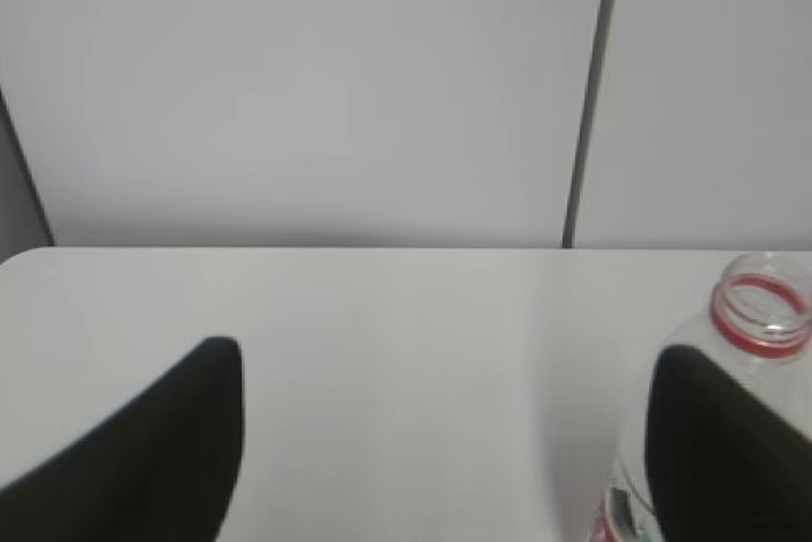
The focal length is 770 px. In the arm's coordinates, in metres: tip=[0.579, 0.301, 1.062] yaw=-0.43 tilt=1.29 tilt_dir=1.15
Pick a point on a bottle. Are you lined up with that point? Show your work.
Bottle: pixel (754, 326)
Spot straight below the gripper: below the image
Gap right in the image ~ 0.089 m
Gap up in the image ~ 0.086 m
Image right, in the arm's axes = (cos(yaw), sin(yaw)) = (cos(-0.43), sin(-0.43)) = (0.909, -0.417)
Image up, in the arm's axes = (-sin(yaw), cos(yaw)) = (0.417, 0.909)
Move = gap right * image right + gap up * image up = 0.089 * (0.909, -0.417) + 0.086 * (0.417, 0.909) = (0.117, 0.041) m
Target = tip + move = (0.579, 0.301) + (0.117, 0.041) = (0.696, 0.342) m
Length of the move = sqrt(0.117**2 + 0.041**2) = 0.124 m
Lined up (within 0.02 m)? 0.124 >= 0.02, so no
